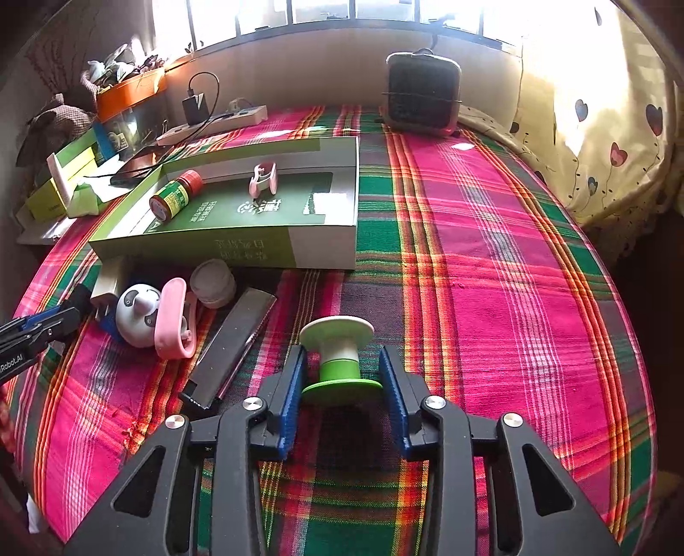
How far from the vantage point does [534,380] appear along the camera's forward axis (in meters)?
0.110

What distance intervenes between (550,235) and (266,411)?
26.5cm

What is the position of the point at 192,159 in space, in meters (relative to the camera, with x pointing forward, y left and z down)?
(0.243, 0.170, -0.147)

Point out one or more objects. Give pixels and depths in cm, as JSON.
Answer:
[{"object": "dark flat bar", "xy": [235, 342], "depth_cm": 12.5}, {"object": "green-and-white spool", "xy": [340, 359], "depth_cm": 10.6}]

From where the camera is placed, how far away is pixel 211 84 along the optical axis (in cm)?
46.3

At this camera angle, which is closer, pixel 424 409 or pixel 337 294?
pixel 424 409

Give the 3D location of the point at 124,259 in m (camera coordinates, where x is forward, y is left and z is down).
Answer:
(0.161, 0.176, -0.022)

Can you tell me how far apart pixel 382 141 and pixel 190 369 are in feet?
1.112

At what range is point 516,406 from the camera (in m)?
0.103

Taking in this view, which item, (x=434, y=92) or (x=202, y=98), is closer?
(x=434, y=92)

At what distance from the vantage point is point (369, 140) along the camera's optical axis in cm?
31.6

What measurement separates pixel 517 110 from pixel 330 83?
1.356ft

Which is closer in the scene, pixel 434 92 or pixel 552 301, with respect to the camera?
pixel 552 301

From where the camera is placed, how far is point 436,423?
0.070 metres

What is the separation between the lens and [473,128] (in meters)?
0.383

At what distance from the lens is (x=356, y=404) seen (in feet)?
0.371

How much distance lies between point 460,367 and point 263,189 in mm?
213

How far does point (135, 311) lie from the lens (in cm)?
12.5
